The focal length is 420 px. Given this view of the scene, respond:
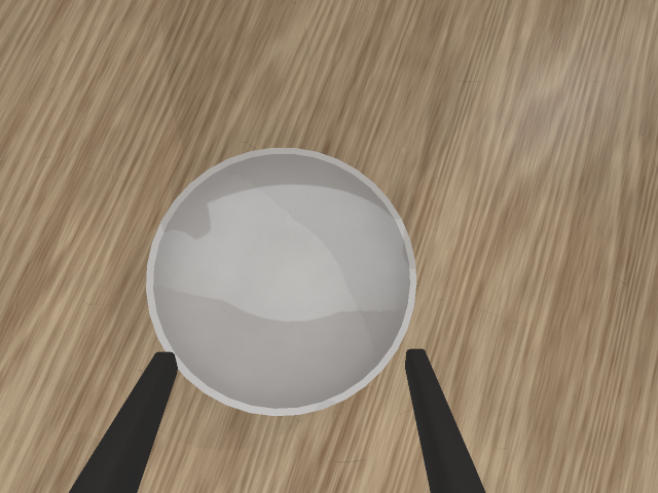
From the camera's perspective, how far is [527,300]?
0.750 ft

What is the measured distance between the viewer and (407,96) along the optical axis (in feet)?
0.794

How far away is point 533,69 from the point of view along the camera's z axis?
0.252m

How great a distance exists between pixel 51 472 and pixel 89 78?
19.7 cm

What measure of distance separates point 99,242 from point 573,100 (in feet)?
0.907

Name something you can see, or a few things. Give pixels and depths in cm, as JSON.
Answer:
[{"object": "bowl", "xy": [281, 281], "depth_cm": 21.5}]

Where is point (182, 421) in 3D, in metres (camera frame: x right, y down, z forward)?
(-0.071, 0.084, 0.204)

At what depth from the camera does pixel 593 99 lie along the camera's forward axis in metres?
0.252

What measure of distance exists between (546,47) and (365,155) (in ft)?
0.434

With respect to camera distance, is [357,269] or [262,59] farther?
[262,59]

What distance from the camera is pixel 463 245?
230mm

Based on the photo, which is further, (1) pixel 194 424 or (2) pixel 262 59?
(2) pixel 262 59

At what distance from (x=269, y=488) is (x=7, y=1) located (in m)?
0.290

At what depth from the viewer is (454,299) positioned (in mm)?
225

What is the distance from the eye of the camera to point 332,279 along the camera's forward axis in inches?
8.55

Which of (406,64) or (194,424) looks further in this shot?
(406,64)

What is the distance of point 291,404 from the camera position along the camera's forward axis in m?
0.181

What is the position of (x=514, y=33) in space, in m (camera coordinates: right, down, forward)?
(0.112, -0.128, 0.255)
